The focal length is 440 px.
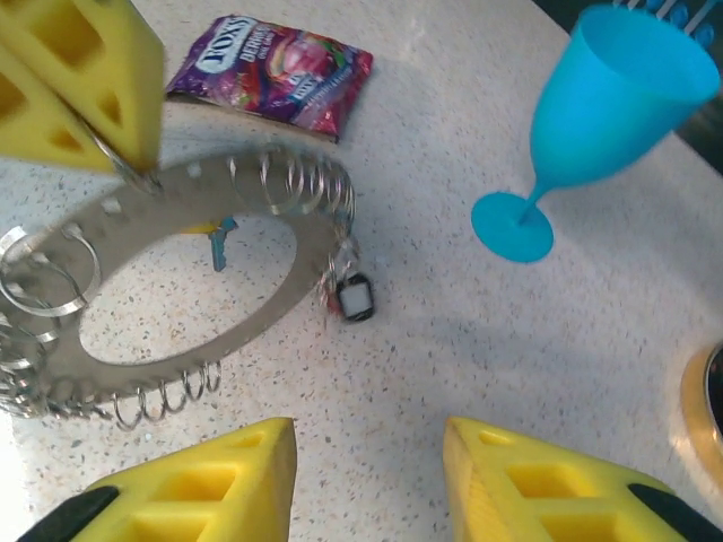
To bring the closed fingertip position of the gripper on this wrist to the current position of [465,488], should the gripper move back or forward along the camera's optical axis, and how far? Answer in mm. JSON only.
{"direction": "back", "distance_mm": 17}

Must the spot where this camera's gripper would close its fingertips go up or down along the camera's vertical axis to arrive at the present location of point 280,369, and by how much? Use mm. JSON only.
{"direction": "down", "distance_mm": 25}

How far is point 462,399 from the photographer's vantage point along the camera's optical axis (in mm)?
293

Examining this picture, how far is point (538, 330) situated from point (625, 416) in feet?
0.27

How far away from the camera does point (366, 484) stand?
25.5 centimetres

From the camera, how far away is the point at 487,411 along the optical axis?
29.2 cm

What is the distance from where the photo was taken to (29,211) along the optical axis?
0.30m

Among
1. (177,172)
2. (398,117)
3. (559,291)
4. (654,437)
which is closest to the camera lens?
(177,172)

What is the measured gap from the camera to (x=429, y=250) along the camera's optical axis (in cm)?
35.3

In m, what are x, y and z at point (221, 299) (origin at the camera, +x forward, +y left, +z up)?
(0.297, 0.095, -0.016)

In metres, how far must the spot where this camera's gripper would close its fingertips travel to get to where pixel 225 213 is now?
0.08

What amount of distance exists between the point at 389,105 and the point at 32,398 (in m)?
0.39

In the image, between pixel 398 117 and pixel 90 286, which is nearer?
pixel 90 286

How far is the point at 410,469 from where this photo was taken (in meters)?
0.26

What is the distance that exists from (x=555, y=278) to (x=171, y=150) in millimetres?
329

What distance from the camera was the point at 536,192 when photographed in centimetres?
34.1

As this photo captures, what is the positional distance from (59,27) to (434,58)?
472 millimetres

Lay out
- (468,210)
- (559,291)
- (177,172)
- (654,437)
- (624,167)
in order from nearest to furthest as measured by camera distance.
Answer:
(177,172) → (624,167) → (654,437) → (559,291) → (468,210)

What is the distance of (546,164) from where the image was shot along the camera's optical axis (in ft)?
0.97

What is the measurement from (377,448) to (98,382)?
0.16 meters

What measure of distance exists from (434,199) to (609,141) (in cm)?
15.4

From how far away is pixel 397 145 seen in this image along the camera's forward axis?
408mm

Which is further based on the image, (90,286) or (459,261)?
(459,261)

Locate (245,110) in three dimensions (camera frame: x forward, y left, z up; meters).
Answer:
(0.377, 0.101, 0.142)

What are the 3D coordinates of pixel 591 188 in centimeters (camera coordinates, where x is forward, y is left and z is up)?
(43.1, -22.4, 8.6)

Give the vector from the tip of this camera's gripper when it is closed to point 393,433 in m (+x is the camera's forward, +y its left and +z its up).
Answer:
(0.180, -0.017, -0.063)

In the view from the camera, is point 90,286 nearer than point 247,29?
Yes
